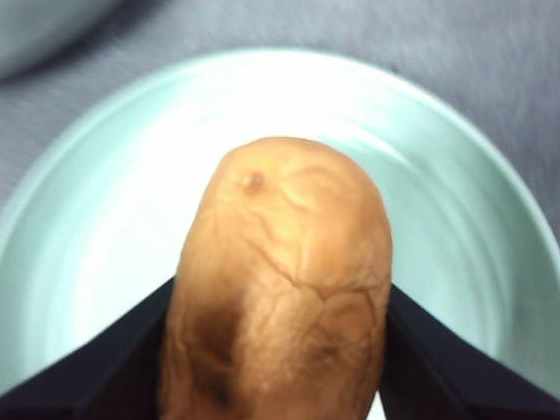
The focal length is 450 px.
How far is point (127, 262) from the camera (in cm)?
18.1
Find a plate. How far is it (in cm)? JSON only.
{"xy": [88, 236], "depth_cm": 18.4}
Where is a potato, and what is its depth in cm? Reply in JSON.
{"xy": [275, 321], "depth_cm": 8.5}
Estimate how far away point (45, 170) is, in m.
0.177
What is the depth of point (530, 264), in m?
0.142
